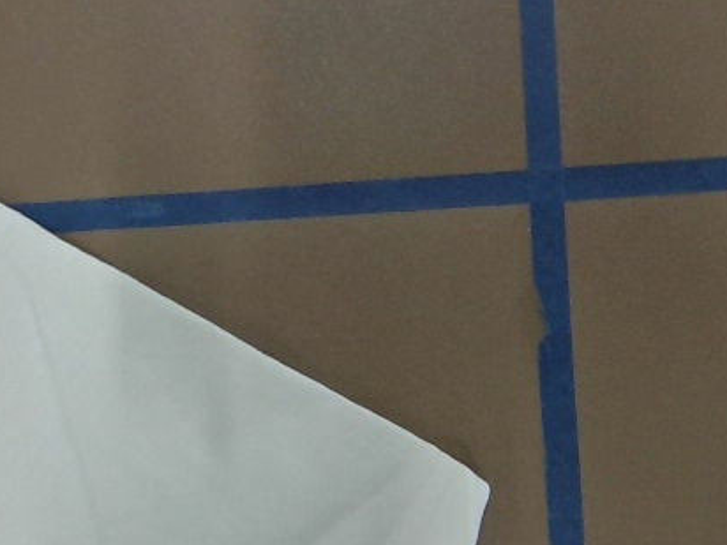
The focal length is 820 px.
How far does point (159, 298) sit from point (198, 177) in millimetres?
39

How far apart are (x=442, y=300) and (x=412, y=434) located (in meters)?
0.04

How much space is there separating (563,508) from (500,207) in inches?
3.59

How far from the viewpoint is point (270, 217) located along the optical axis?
249 mm

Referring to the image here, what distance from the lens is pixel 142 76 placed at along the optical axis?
25.3 centimetres

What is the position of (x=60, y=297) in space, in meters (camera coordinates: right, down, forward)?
(-0.094, 0.008, 0.248)

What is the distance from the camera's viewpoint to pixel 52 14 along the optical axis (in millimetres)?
255

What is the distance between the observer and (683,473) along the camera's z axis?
24.2 centimetres

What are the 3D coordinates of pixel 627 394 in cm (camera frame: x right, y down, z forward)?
(7.7, 3.6, 24.4)

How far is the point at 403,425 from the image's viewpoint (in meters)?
0.25

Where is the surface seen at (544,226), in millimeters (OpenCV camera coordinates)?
(54, -14, 247)

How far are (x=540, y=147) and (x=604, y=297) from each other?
0.05m

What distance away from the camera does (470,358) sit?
0.25 m

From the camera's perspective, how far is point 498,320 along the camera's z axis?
0.25m

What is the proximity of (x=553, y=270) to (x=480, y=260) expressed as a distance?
21 millimetres

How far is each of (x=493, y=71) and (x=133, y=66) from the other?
4.37 inches

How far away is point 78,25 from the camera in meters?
0.25

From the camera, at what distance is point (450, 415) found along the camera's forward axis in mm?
245
